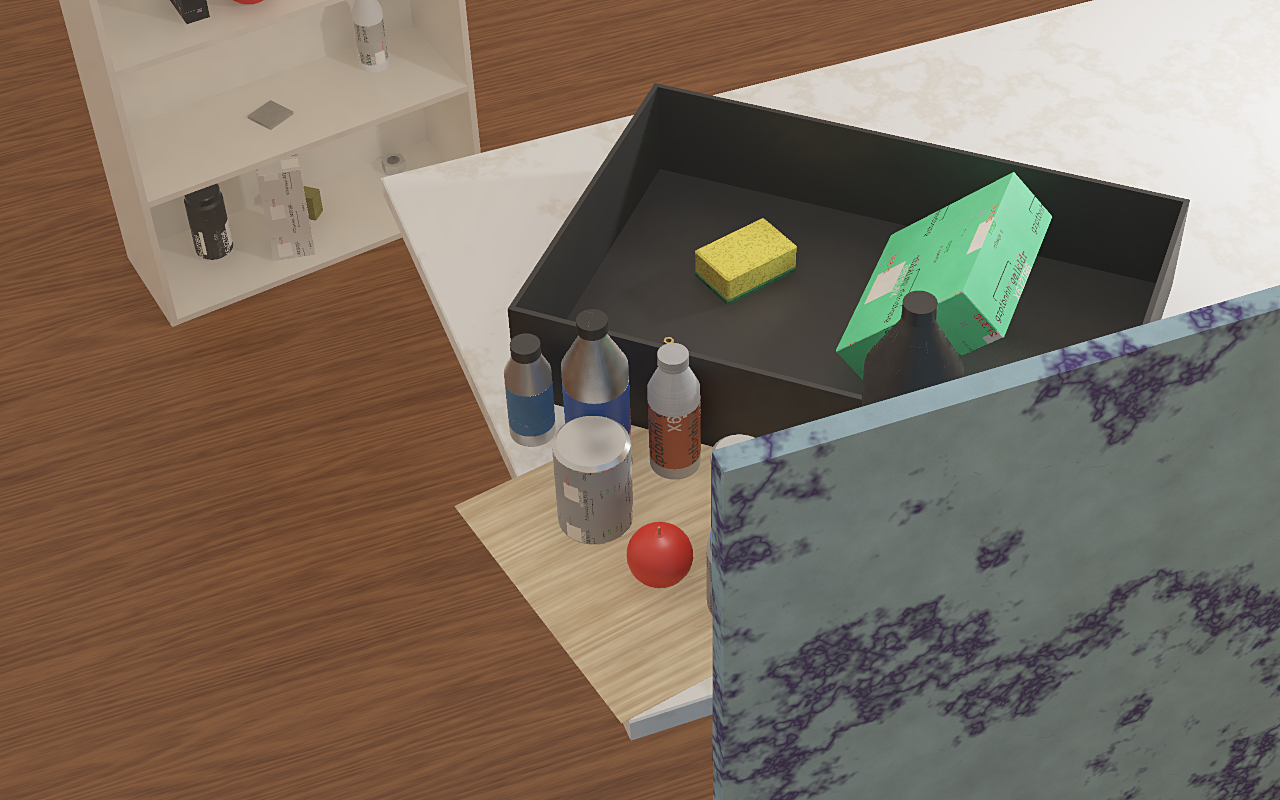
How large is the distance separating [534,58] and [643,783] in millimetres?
1685

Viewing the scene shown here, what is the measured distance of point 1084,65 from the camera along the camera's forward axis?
252.2 centimetres

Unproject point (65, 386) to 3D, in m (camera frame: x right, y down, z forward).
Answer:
(-0.939, -0.022, 3.376)

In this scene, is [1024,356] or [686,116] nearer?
[1024,356]

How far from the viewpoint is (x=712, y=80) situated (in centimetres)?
392.0

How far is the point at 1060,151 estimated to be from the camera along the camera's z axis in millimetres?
2405

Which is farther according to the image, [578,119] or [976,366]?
[578,119]

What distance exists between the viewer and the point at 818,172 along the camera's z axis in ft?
7.578

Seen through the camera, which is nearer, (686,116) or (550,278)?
(550,278)

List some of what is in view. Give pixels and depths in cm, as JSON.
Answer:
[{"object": "sponge", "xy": [745, 261], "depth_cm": 222.2}, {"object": "can", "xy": [593, 479], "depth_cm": 192.5}]

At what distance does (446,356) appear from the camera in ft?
11.161

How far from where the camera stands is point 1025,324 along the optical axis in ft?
7.200

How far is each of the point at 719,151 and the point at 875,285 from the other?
0.292 m

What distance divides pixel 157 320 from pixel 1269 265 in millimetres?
1939

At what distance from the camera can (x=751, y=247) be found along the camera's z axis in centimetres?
223.8

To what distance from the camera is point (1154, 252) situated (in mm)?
2208

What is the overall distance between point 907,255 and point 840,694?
2.535 ft

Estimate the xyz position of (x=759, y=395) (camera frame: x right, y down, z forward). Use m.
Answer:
(0.116, -0.004, 2.006)
